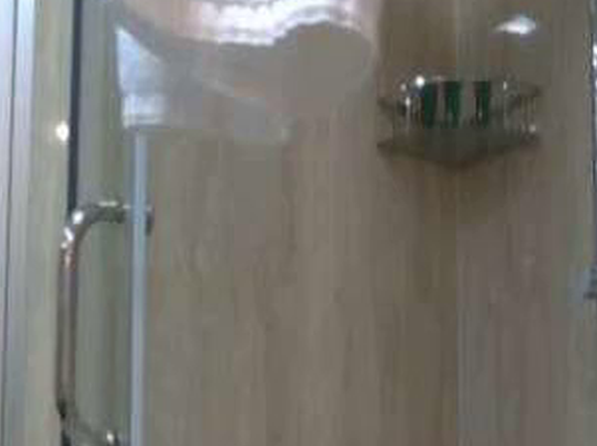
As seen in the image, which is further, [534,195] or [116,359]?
[534,195]

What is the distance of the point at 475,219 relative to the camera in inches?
51.23

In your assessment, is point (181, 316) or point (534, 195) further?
point (534, 195)

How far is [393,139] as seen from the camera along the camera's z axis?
4.248 ft

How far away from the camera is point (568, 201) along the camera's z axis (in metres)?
1.119

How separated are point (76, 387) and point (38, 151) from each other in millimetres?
474

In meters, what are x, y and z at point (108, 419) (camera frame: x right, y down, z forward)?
(-0.155, 0.121, 0.537)

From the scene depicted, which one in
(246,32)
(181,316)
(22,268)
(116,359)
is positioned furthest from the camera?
(181,316)

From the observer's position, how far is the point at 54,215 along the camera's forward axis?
36.40 inches

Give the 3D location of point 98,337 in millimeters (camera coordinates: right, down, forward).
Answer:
(-164, 72, 546)

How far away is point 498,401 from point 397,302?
0.244 m

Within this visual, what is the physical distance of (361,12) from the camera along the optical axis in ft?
1.116

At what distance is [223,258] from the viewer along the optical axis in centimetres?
109.5

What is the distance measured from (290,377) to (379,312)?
217mm

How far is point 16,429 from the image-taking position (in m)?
0.870

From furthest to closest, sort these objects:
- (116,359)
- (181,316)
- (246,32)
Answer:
(181,316) → (116,359) → (246,32)

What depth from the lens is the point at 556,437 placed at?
3.518 feet

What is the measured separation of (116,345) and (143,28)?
241 mm

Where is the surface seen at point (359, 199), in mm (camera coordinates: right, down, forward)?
(121, -33, 1251)

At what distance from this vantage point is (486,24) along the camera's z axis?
1.328m

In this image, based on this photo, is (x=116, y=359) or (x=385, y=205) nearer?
(x=116, y=359)

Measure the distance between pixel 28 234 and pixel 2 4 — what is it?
0.241m

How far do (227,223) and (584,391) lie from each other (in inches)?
25.35
